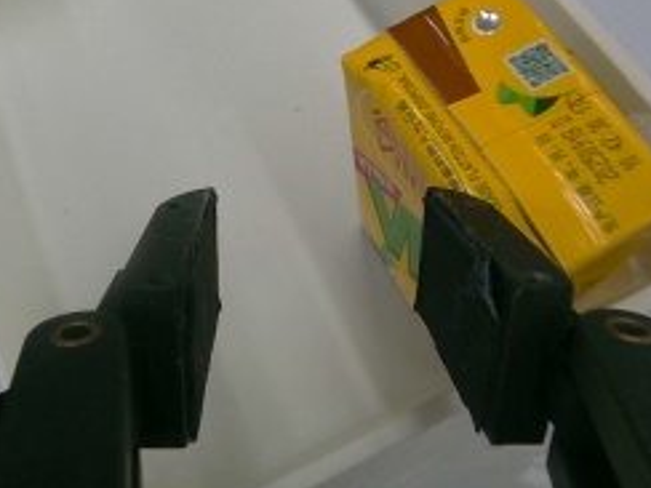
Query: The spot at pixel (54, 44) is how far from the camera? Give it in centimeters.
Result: ~27 centimeters
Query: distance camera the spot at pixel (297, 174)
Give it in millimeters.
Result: ~233 millimeters
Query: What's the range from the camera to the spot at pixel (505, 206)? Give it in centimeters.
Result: ~11 centimeters
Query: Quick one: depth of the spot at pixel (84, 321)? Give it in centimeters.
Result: ~7 centimeters
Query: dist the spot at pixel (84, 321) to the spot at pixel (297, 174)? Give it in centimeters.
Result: ~17 centimeters
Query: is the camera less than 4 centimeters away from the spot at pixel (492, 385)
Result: no
